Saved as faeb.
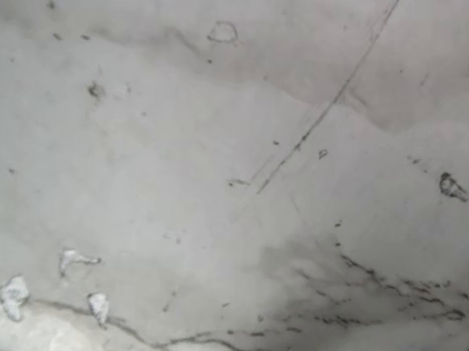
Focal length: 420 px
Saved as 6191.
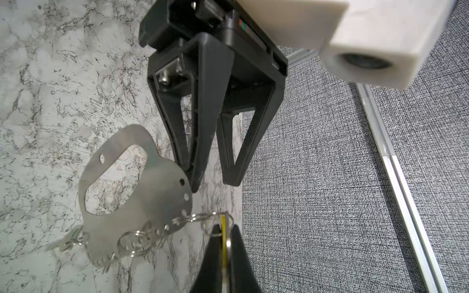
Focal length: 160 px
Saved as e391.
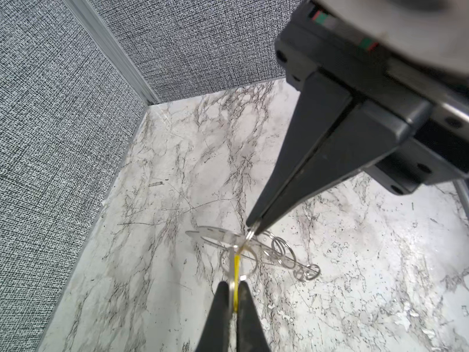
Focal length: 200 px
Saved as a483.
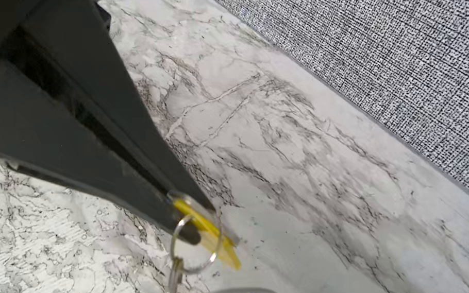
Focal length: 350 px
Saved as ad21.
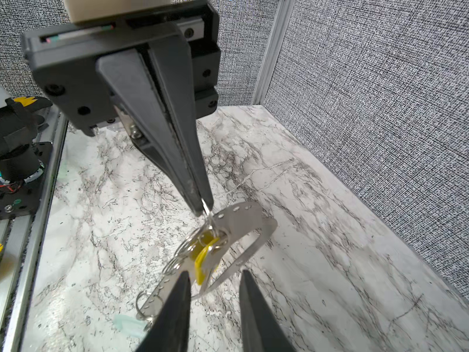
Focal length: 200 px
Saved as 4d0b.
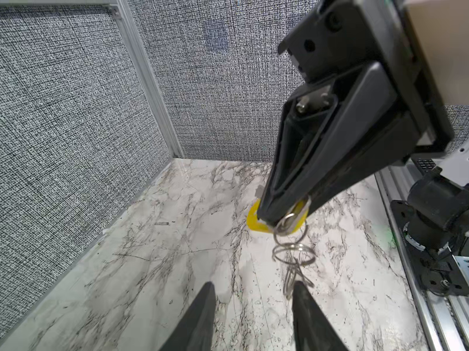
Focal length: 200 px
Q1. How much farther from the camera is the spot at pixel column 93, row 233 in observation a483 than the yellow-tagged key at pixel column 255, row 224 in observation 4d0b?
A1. 22.8cm.

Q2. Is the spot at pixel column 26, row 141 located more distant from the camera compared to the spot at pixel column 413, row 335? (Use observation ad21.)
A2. No.

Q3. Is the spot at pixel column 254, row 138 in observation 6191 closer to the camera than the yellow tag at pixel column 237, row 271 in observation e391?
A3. No.

